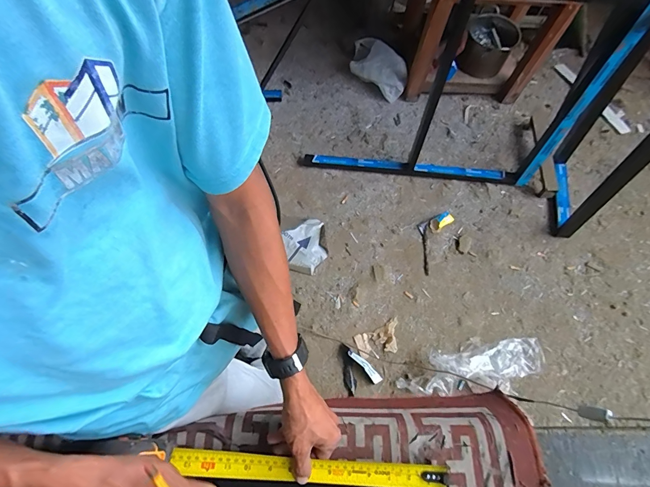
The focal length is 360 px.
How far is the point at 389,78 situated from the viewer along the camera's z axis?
1.606m

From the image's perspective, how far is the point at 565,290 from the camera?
135.1cm

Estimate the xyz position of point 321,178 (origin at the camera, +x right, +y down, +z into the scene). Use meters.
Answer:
(-0.014, -0.277, 1.518)

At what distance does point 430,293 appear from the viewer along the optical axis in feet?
4.378

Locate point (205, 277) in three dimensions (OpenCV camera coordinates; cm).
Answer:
(-12.4, 3.5, 37.0)

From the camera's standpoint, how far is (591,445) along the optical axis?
0.489 m

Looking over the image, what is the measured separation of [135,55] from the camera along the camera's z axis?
0.197 metres

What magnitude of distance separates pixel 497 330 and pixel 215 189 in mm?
1253

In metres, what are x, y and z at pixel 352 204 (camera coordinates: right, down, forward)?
(0.113, -0.161, 1.468)

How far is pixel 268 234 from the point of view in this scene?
0.358 meters

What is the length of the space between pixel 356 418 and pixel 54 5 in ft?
1.721

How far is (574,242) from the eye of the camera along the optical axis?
143.0cm

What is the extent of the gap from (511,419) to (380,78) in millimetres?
1490

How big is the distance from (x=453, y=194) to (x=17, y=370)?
1495mm

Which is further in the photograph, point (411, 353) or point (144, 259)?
point (411, 353)

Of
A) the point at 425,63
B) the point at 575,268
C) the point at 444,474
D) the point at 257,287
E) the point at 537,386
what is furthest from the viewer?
the point at 425,63

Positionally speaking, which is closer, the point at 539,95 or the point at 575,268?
the point at 575,268

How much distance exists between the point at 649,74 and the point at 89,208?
2472 millimetres

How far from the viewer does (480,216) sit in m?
1.468

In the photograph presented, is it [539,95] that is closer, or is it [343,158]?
[343,158]

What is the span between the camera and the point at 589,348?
1264mm

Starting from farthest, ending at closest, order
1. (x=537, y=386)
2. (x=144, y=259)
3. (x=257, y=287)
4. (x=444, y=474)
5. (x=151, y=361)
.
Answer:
1. (x=537, y=386)
2. (x=444, y=474)
3. (x=257, y=287)
4. (x=151, y=361)
5. (x=144, y=259)

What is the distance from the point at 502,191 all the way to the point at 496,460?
49.58 inches
